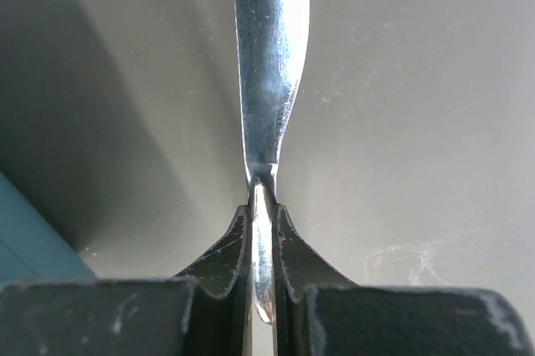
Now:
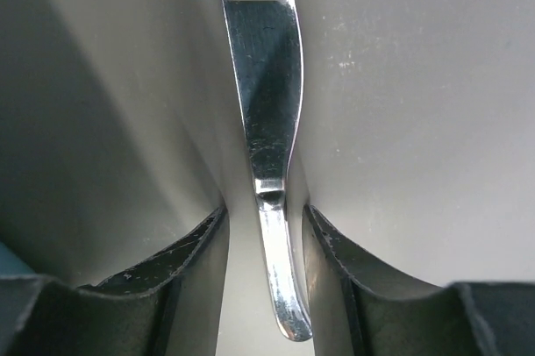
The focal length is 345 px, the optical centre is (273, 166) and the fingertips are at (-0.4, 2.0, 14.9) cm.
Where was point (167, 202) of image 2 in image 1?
[160, 154]
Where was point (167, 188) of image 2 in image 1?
[161, 139]
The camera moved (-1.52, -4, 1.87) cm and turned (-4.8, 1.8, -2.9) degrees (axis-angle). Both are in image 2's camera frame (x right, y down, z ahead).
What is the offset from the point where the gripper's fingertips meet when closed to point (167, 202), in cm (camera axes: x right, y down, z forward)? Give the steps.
In image 1: (160, 154)
Lens distortion: small
Without the rotation = (160, 154) rotated by (4.8, -1.8, 2.9) degrees = (149, 119)
Shift in y = 119 - 202 = -83 px
Pixels from centre = 119 - 166 = -47 px
Depth = (focal length * move down - pixels from centre * move ahead) / shift = (345 * (-4) - (-47) * 1.87) / (-83) = (-1380 - (-87.89)) / (-83) = -1292.11 / (-83) = 15.6 cm
Right of the camera = (x - centre x) * depth / focal length = (167 - 273) * 15.6 / 345 = -4.8 cm
Down from the camera = (y - centre y) * depth / focal length = (202 - 166) * 15.6 / 345 = 1.6 cm
Offset = (right, down, depth) - fingertips = (-4.8, 1.6, 15.6) - (-0.4, 2.0, 14.9) = (-4.4, -0.4, 0.7) cm
Is that point where the fingertips would close? maybe
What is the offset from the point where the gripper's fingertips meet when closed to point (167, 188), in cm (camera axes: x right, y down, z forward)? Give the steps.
In image 1: (161, 139)
Lens distortion: small
Without the rotation = (161, 139) rotated by (4.8, -1.8, 2.9) degrees = (150, 103)
Shift in y = 103 - 188 = -85 px
Pixels from centre = 103 - 166 = -63 px
Depth = (focal length * move down - pixels from centre * move ahead) / shift = (345 * (-4) - (-63) * 1.87) / (-85) = (-1380 - (-117.81)) / (-85) = -1262.19 / (-85) = 14.8 cm
Right of the camera = (x - centre x) * depth / focal length = (167 - 273) * 14.8 / 345 = -4.5 cm
Down from the camera = (y - centre y) * depth / focal length = (188 - 166) * 14.8 / 345 = 0.9 cm
Offset = (right, down, depth) - fingertips = (-4.5, 0.9, 14.8) - (-0.4, 2.0, 14.9) = (-4.1, -1.1, -0.1) cm
Is that point where the fingertips would close? maybe
